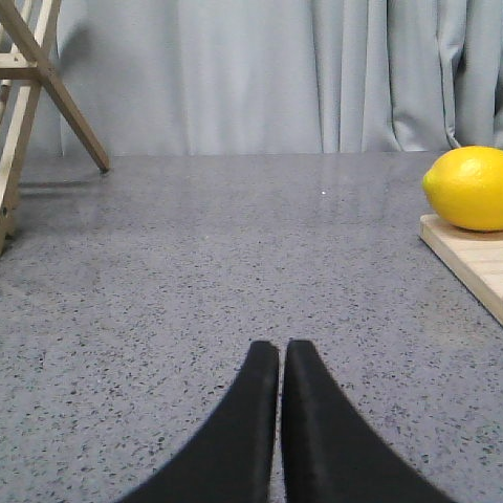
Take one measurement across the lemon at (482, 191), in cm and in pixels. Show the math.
Physical span ≈ 6.3 cm
Edges: (482, 146), (482, 231)
Apparent span = 231 - 146 = 85 px
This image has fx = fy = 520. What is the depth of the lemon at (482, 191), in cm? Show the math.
Depth = focal length × physical span / apparent span = 520 × 6.3 / 85 = 38.5 cm
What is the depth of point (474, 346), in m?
0.290
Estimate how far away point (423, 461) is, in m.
0.215
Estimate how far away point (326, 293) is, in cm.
35.1
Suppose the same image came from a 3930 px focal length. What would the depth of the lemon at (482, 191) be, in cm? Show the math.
Depth = focal length × physical span / apparent span = 3930 × 6.3 / 85 = 291.3 cm
